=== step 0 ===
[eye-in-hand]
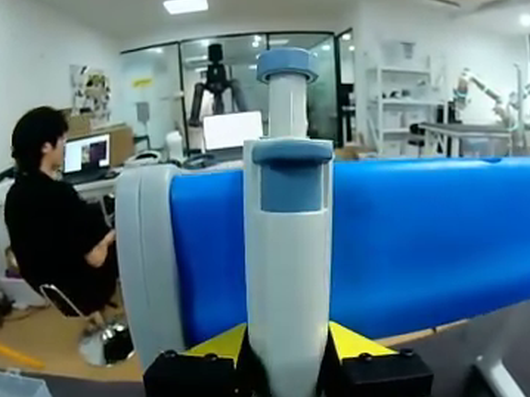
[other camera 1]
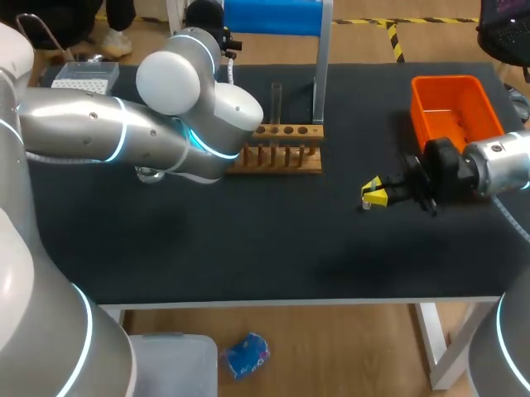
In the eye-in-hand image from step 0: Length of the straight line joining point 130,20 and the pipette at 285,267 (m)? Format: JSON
{"answer_m": 5.3}

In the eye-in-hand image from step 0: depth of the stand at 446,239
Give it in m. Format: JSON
{"answer_m": 0.1}

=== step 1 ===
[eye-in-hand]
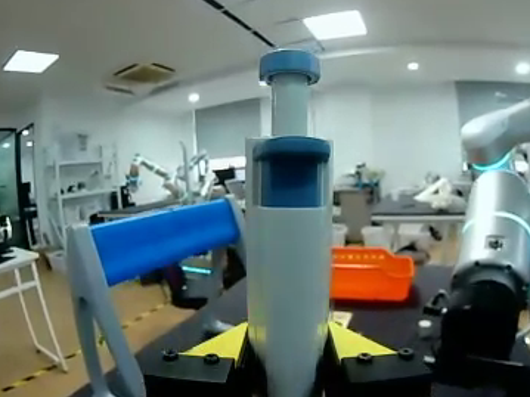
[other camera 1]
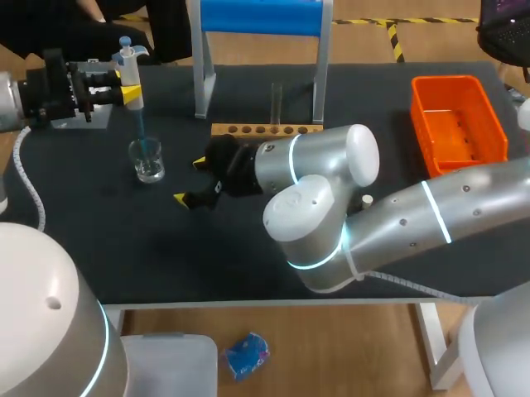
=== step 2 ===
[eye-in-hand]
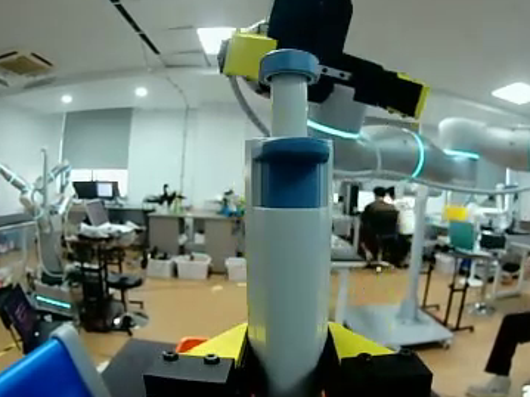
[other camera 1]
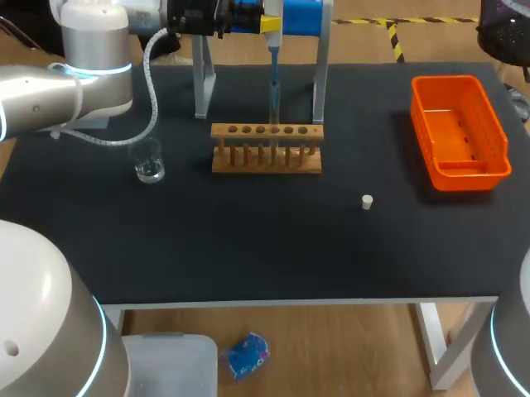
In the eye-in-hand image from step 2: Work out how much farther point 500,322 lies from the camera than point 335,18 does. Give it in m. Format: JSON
{"answer_m": 2.0}

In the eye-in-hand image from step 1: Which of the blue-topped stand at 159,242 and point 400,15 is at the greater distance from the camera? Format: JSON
{"answer": "point 400,15"}

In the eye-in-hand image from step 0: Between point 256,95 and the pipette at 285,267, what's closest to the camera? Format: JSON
{"answer": "pipette at 285,267"}

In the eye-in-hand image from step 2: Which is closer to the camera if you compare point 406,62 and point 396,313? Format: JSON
{"answer": "point 396,313"}

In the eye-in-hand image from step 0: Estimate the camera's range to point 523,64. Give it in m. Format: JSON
{"answer_m": 4.0}

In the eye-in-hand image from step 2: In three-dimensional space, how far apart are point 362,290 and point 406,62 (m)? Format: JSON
{"answer_m": 2.7}

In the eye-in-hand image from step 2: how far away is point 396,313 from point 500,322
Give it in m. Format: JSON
{"answer_m": 1.2}

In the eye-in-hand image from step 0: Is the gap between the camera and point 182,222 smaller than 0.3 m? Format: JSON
{"answer": true}

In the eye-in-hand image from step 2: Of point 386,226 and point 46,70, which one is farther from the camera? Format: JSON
{"answer": "point 386,226"}

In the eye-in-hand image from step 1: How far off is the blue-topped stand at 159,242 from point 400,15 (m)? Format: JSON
{"answer_m": 3.4}

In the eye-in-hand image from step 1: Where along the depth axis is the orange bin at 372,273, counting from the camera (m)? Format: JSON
{"answer_m": 0.7}

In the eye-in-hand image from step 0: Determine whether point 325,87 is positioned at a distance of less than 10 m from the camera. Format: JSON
{"answer": true}

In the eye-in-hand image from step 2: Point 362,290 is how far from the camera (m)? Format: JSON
{"answer_m": 3.5}

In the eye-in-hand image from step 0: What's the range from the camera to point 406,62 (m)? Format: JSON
{"answer_m": 4.0}

